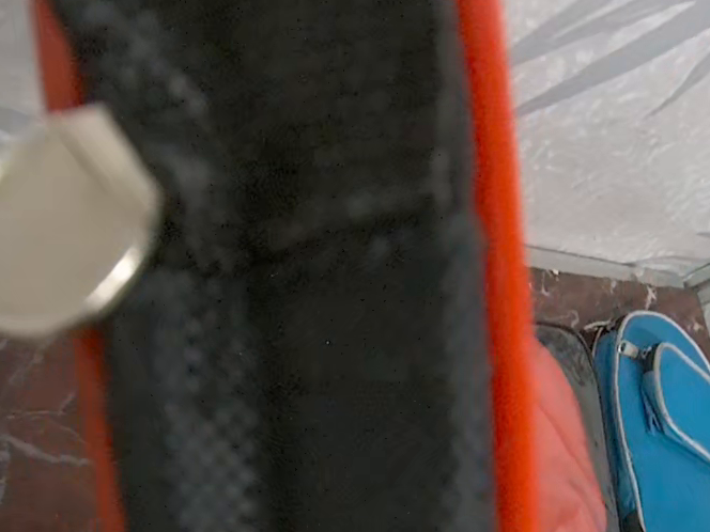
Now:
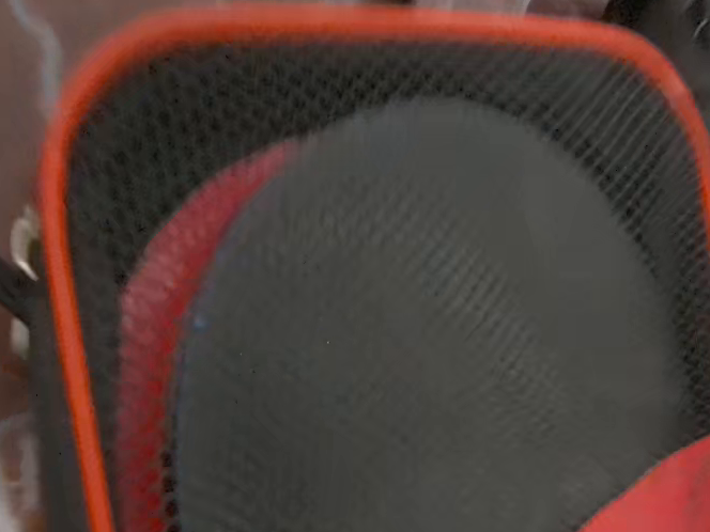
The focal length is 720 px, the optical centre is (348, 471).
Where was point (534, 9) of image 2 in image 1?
hidden
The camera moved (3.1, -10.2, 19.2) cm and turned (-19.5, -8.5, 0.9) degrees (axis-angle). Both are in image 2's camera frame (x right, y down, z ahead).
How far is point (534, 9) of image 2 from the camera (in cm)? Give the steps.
In image 1: hidden, so can't triangulate
Depth by eye ≈ 20.3 cm
